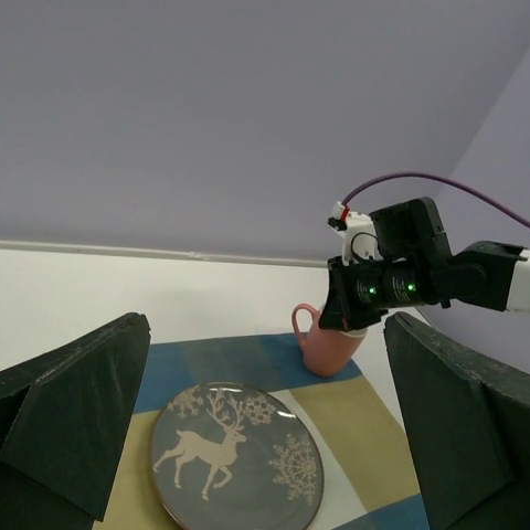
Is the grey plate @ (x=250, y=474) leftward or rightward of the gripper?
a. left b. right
a
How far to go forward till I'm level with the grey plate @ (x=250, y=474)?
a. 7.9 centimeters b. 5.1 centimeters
b
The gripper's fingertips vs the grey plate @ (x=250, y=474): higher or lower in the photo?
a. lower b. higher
b
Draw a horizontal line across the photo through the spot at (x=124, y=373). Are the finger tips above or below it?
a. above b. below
a
